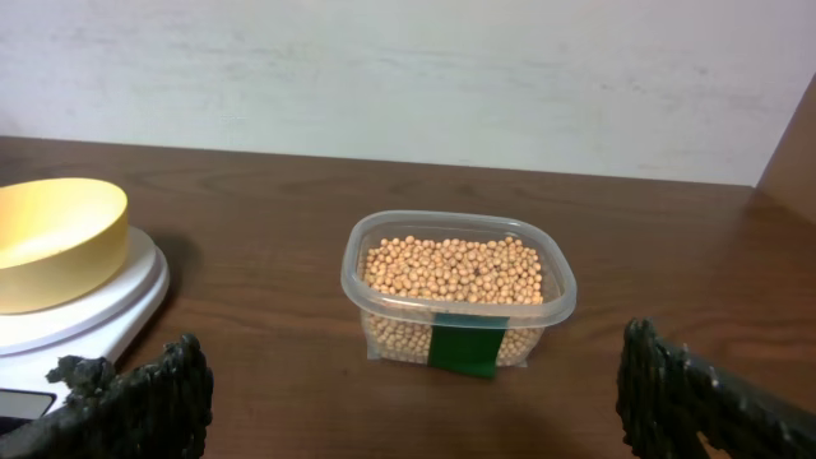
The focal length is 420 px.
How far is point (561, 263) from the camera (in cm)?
29.7
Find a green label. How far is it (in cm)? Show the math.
Location: (463, 352)
Edges: (431, 337), (499, 348)
Apparent span = sqrt((499 - 431)**2 + (348 - 337)**2) = 69 px
Physical span ~ 4.6 cm
Distance from the camera = focal length * physical span / apparent span = 420 * 4.6 / 69 = 28.0 cm
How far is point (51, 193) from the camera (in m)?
0.324
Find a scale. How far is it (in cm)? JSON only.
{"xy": [89, 327], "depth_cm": 27.3}
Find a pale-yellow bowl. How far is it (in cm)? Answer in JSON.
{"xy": [64, 214], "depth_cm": 33.0}
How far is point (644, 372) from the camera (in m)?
0.080
